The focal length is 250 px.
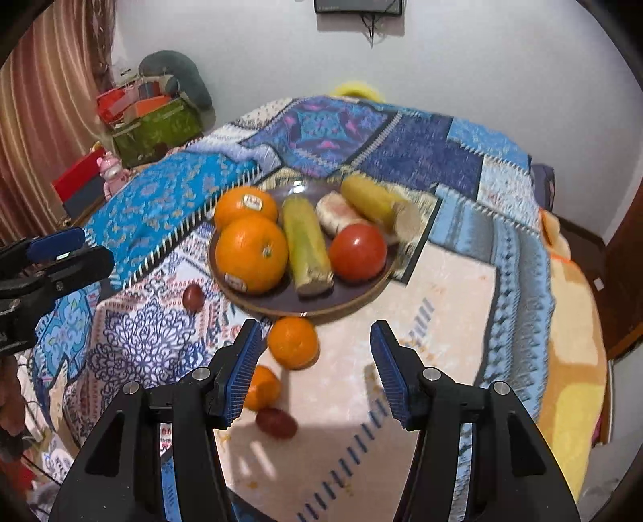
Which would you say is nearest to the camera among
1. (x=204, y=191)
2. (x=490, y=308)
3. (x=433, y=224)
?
(x=490, y=308)

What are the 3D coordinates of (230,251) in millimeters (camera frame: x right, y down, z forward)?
(-64, -11, 183)

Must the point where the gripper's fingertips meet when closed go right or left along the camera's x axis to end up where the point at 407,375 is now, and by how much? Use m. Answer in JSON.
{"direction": "right", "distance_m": 0.031}

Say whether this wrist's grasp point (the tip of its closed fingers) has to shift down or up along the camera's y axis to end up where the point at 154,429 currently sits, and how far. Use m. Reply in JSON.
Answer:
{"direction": "down", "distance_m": 0.017}

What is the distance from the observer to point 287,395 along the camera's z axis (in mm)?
162

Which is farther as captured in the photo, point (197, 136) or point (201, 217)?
point (197, 136)

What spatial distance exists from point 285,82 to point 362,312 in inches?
53.31

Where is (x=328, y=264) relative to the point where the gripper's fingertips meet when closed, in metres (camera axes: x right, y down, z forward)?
(0.011, -0.038, 0.067)

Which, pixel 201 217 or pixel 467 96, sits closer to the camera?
pixel 201 217

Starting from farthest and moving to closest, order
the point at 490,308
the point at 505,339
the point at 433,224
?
1. the point at 433,224
2. the point at 490,308
3. the point at 505,339

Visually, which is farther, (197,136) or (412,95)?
(197,136)

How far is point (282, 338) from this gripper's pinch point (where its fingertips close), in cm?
4.4

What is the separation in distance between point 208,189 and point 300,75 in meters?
1.130

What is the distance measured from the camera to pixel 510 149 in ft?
1.137

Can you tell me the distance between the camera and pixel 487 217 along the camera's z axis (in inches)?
11.45

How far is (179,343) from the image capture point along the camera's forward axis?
191mm

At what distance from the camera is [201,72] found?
1.053 metres

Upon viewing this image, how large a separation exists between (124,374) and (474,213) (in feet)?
1.501

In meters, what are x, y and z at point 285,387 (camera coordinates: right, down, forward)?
(-0.021, 0.089, 0.166)

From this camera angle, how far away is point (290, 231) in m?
0.221

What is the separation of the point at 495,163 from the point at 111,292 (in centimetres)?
62.2

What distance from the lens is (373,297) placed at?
0.211 metres

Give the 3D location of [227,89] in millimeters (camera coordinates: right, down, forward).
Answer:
(-514, -1051, 1140)

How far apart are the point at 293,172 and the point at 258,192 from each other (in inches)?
5.74

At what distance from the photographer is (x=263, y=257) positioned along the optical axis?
0.187 m

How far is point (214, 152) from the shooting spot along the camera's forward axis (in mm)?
370

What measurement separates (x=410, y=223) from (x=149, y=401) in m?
0.206
